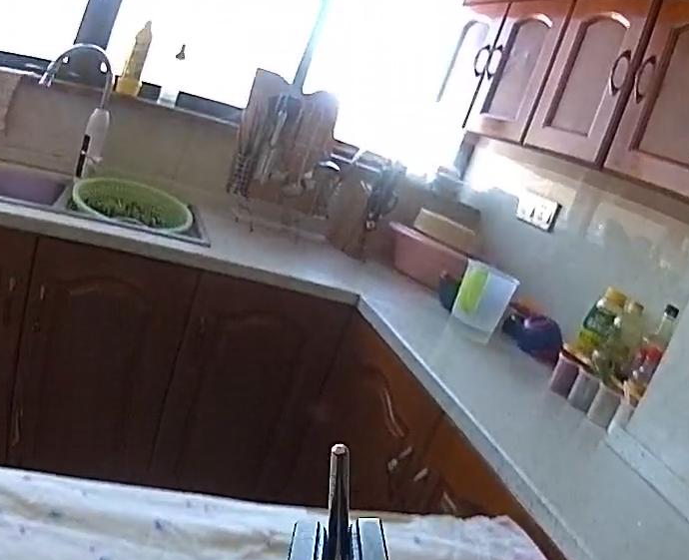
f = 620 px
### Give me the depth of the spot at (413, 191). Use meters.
1.91 m

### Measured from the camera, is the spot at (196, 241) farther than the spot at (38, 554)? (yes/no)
yes

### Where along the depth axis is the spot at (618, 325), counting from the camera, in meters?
1.26 m

